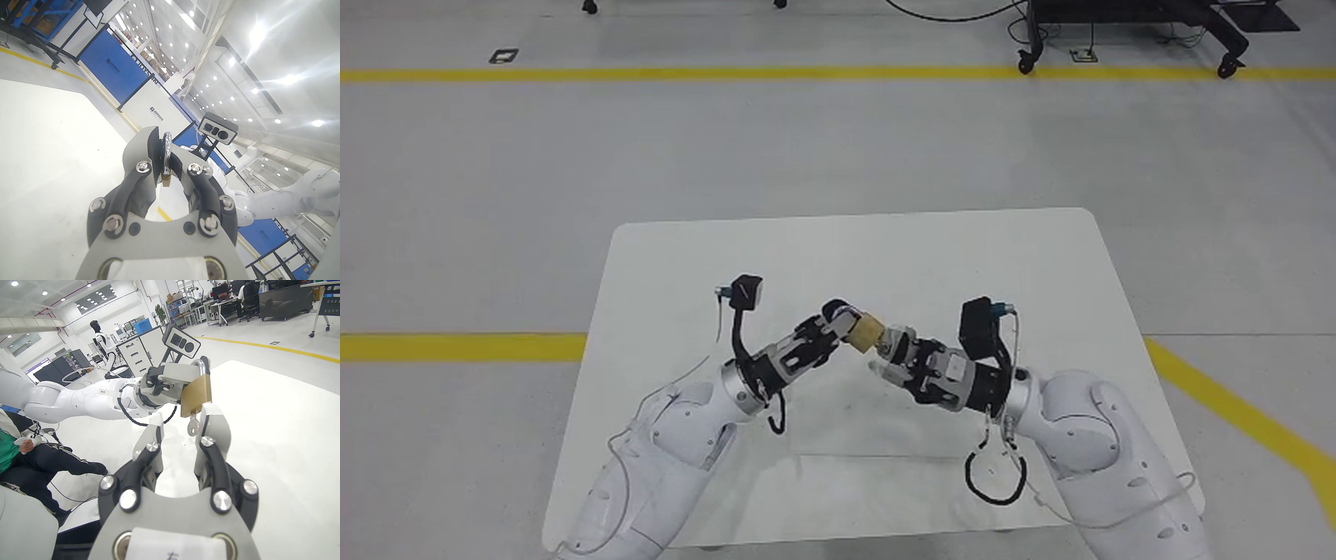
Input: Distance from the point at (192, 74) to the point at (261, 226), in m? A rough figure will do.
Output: 6.3
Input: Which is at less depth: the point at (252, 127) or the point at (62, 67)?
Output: point at (62, 67)
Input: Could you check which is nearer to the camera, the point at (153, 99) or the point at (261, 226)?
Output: point at (153, 99)
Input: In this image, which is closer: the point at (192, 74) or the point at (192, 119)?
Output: point at (192, 119)
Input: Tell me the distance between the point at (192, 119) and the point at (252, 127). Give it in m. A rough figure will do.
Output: 4.4
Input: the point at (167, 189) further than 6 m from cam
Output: No.
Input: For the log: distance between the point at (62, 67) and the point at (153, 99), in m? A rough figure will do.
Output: 1.8
